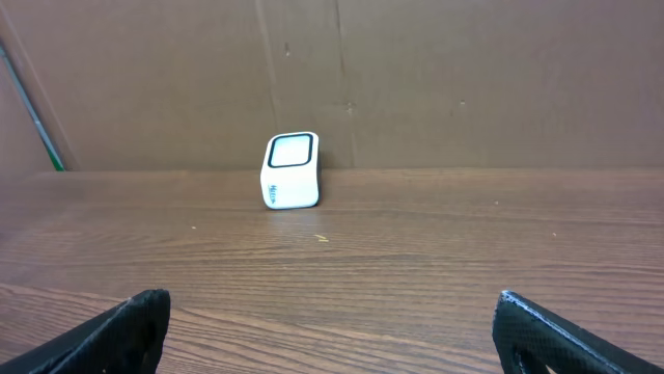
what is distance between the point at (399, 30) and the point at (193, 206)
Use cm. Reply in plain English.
The distance of the point at (399, 30) from the point at (193, 206) is about 45.6 centimeters.
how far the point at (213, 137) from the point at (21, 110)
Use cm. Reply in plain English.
Measured in 3D, the distance from the point at (213, 137) to the point at (21, 110) is 59.1 centimeters.
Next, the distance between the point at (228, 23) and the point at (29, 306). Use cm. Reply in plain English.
The estimated distance from the point at (29, 306) to the point at (228, 23) is 52.0 centimeters.
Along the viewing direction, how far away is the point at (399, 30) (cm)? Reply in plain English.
The point at (399, 30) is at a depth of 53.3 centimeters.
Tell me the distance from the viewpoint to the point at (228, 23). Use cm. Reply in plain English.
From the look of it, the point at (228, 23) is 61.2 centimeters from the camera.
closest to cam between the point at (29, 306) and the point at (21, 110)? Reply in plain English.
Of the point at (29, 306) and the point at (21, 110), the shallower in depth is the point at (29, 306).
